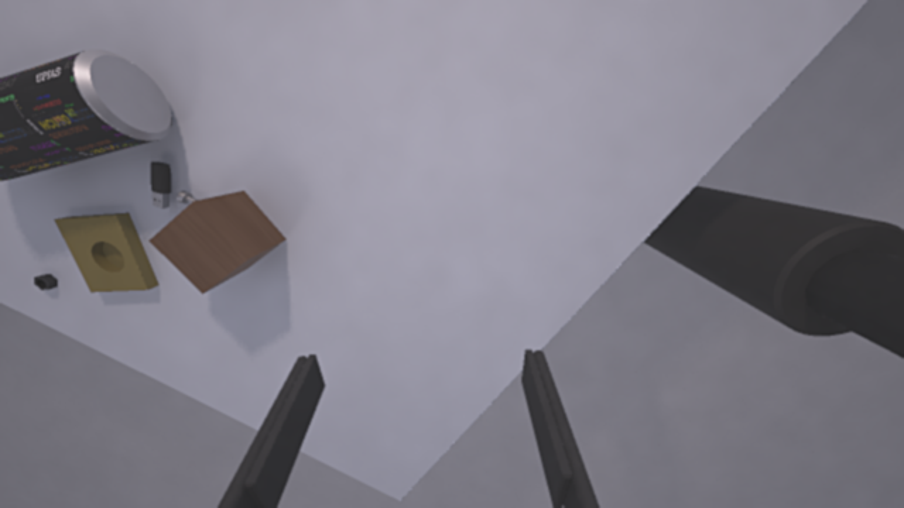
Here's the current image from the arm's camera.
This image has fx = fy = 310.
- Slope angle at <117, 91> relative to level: 90 deg
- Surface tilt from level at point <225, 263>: 1 deg
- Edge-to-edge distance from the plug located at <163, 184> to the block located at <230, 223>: 2.7 cm
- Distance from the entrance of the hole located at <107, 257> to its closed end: 0.9 cm
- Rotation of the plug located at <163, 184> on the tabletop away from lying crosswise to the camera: 74 deg
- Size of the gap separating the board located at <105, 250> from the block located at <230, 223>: 6.1 cm
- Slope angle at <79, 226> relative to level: 0 deg
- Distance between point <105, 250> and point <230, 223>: 15.3 cm
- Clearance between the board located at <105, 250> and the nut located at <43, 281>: 4.0 cm
